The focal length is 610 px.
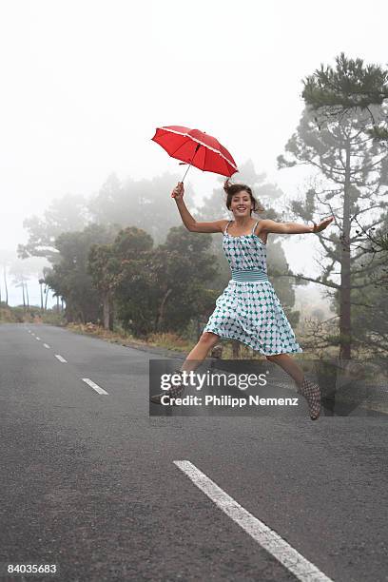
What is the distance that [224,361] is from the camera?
47.3 feet

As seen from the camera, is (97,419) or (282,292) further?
(282,292)

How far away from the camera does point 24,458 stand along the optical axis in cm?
502

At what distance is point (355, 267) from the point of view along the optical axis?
2405cm

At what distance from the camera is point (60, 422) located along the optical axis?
6719 millimetres

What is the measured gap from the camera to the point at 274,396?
911cm

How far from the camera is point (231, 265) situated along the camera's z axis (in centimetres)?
509

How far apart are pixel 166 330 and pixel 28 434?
2117 cm

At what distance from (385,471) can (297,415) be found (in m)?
2.69

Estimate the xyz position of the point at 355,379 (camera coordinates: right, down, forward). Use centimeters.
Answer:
(256, 141, 969)

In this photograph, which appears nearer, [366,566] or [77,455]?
[366,566]

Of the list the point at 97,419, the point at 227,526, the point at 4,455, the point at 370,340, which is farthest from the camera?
the point at 370,340

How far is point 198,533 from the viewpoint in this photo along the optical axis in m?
3.37

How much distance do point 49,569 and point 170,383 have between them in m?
2.31

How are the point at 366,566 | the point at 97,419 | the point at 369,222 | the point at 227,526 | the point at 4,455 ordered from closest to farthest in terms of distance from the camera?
the point at 366,566, the point at 227,526, the point at 4,455, the point at 97,419, the point at 369,222

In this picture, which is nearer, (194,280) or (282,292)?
(194,280)

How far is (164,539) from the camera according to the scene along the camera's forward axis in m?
3.27

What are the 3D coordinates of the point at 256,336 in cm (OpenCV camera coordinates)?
(51, 37, 502)

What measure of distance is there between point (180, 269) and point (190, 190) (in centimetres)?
5075

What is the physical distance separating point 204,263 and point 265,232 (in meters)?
22.6

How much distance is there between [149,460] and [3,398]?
13.5 ft

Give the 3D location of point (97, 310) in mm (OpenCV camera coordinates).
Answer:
(-7420, 1499, 46812)

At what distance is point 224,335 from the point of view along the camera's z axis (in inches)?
195
